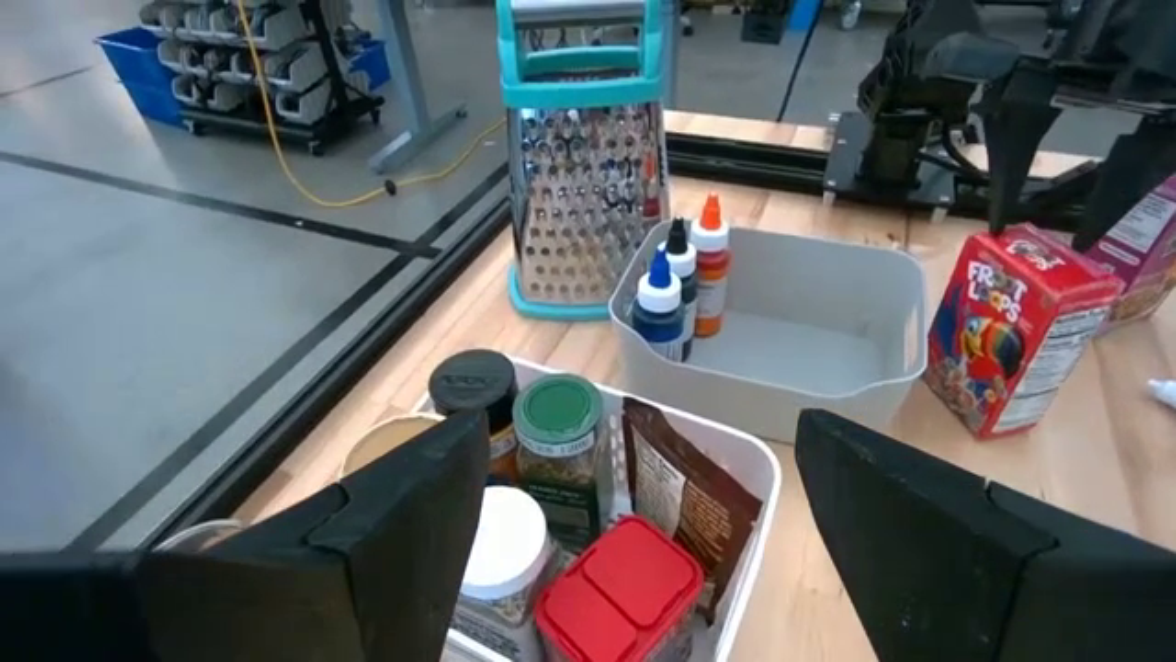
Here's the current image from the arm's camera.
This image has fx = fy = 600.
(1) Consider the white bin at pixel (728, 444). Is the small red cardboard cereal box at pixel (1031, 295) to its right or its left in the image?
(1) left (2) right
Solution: (2) right
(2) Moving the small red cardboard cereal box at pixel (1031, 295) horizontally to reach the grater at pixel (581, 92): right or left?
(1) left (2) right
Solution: (1) left
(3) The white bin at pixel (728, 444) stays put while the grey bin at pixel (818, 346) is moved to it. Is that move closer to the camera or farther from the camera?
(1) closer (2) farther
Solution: (1) closer
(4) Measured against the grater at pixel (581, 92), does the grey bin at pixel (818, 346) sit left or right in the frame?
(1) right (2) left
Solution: (1) right
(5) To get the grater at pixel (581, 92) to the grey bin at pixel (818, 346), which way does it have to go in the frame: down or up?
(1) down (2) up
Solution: (1) down
